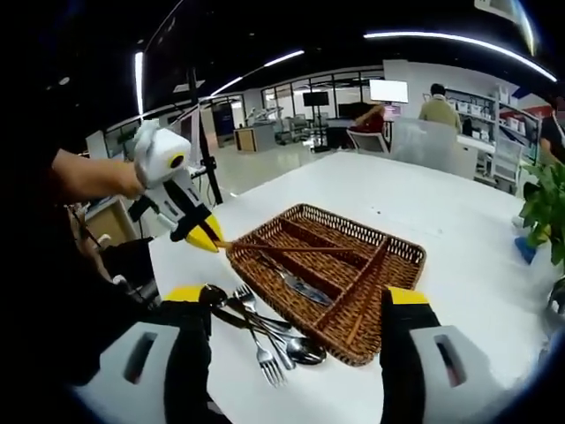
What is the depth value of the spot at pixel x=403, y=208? 55.5 centimeters
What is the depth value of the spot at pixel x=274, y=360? 20.4 centimeters
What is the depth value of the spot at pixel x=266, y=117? 532.0 centimeters
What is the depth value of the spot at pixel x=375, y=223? 49.3 centimeters
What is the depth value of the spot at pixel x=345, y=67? 439.4 centimeters
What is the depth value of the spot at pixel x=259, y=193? 74.9 centimeters
